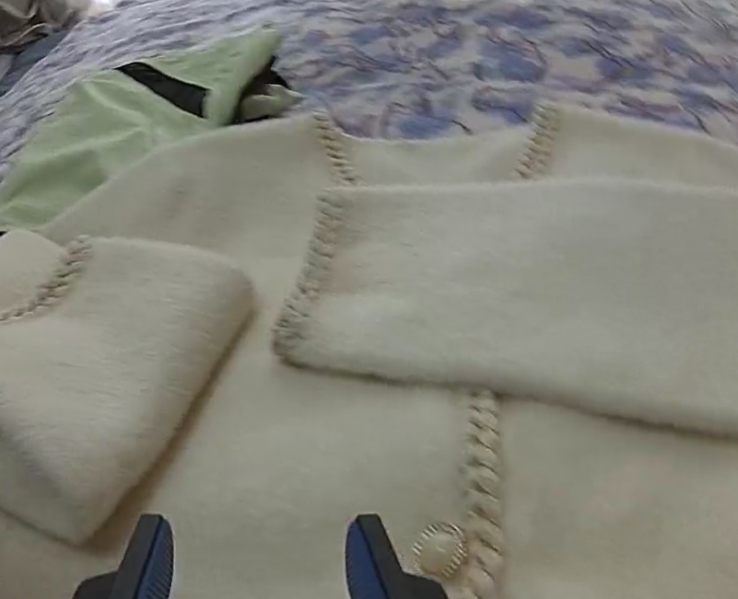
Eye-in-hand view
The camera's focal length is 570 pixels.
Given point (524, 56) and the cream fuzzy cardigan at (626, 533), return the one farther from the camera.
point (524, 56)

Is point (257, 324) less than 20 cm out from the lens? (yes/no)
no

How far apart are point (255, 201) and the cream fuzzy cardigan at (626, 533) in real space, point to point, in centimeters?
29.9

